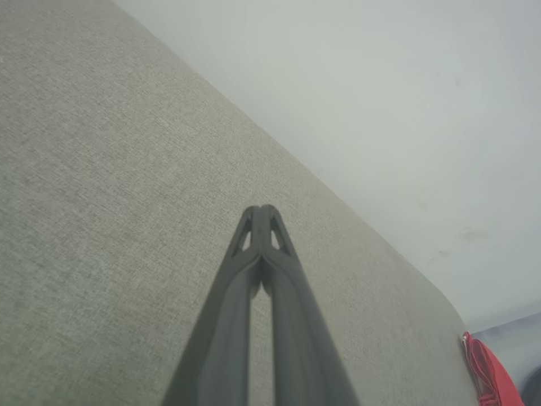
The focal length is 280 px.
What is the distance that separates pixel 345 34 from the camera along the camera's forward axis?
1.709 feet

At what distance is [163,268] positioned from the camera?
194 mm

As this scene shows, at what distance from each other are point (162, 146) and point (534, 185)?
0.869 m

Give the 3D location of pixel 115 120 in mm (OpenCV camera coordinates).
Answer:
(-134, -71, 232)

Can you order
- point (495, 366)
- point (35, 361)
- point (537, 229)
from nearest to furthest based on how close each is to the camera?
point (35, 361)
point (495, 366)
point (537, 229)

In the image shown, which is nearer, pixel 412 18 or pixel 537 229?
pixel 412 18

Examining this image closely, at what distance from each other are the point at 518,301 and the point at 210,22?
1.291 meters

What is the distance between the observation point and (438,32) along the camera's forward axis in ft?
1.637

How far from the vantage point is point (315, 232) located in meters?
0.353

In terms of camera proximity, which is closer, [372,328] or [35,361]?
[35,361]

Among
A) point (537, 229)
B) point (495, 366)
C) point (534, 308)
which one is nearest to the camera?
point (495, 366)

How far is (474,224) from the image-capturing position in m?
0.761

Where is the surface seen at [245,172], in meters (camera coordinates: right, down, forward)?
(-0.028, -0.036, 0.322)

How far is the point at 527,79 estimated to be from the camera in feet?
1.720

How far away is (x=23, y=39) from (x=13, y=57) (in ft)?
0.100

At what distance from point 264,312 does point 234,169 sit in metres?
0.157

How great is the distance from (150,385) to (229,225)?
133 millimetres

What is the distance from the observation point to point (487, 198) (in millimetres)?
704

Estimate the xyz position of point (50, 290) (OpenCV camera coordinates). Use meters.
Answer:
(-0.120, 0.048, 0.147)

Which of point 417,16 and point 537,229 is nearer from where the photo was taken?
point 417,16

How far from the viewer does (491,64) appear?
0.519 m

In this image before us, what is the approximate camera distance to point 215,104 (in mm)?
375

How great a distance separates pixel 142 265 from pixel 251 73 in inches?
20.40
